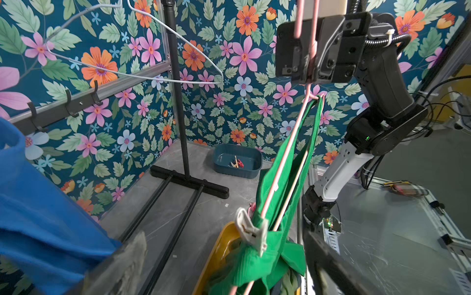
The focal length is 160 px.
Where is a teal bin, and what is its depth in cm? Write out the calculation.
Location: (249, 155)
Edge pixels: (213, 156), (261, 165)
Size in pixels = √((261 - 213)² + (165 - 156)²) = 49 px
Real size ≈ 26.0 cm
Depth = focal length · real size / size in pixels = 160 · 26.0 / 49 = 84.9 cm
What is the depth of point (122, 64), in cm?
60.3
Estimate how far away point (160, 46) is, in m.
0.76
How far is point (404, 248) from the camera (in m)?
0.60
